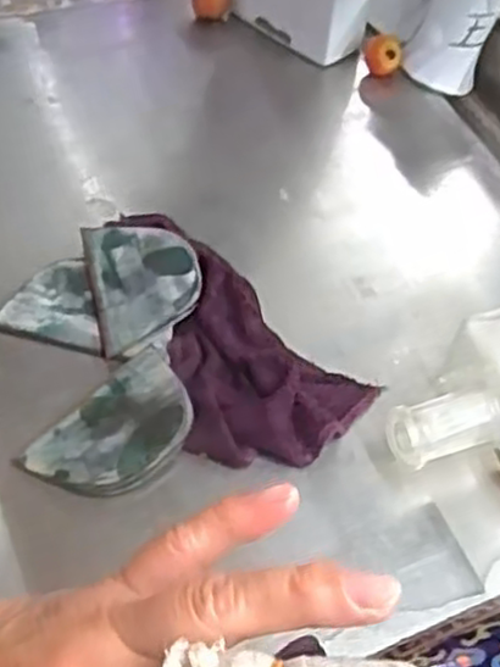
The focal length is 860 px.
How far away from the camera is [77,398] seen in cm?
43.4

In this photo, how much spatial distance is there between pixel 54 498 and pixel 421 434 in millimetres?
179

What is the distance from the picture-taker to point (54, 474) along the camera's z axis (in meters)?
0.402

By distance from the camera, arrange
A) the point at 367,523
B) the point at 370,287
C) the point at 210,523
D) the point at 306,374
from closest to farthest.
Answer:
1. the point at 210,523
2. the point at 367,523
3. the point at 306,374
4. the point at 370,287

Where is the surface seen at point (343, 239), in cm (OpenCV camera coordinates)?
(5.8, -5.7, 53.9)

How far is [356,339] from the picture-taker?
0.485 meters

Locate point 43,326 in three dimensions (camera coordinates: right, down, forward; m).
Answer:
(-0.110, -0.002, 0.464)

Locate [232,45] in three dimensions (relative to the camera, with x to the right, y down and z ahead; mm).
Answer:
(-13, -219, 689)

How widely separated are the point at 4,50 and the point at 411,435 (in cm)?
43.6

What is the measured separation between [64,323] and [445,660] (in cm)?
29.9

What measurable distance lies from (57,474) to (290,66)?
406 mm

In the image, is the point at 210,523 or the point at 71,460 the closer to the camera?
the point at 210,523

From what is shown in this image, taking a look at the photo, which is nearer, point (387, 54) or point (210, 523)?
point (210, 523)

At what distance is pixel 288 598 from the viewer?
0.215 metres

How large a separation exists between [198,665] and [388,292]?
341mm

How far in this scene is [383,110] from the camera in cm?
65.5

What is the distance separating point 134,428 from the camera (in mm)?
414

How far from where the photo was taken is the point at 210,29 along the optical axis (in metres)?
0.692

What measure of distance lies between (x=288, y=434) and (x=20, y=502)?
0.437 feet

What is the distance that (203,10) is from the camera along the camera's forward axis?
68.7cm

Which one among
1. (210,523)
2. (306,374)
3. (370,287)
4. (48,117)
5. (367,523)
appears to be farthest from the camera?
(48,117)

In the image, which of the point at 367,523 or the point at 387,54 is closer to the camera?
the point at 367,523

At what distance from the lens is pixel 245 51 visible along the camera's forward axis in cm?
68.7
